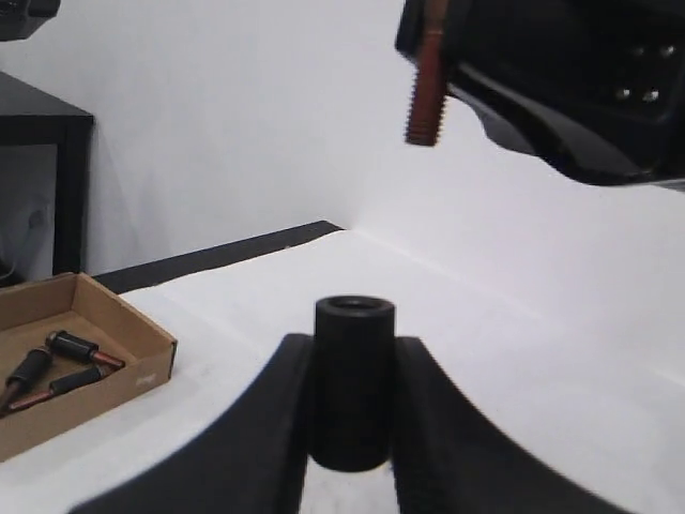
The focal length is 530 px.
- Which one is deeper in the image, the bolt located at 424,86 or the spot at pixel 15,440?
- The spot at pixel 15,440
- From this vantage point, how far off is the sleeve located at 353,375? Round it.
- 4 inches
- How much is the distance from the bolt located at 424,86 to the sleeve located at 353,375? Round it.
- 3 inches
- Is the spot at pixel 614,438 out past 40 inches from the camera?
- No
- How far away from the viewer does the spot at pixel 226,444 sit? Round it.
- 3 inches
